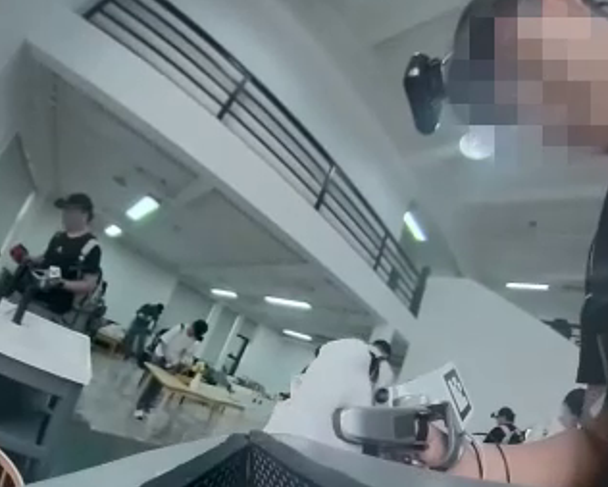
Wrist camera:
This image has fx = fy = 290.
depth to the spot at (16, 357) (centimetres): 59.3
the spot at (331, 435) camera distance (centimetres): 21.0
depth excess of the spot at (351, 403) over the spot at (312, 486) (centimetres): 16.8
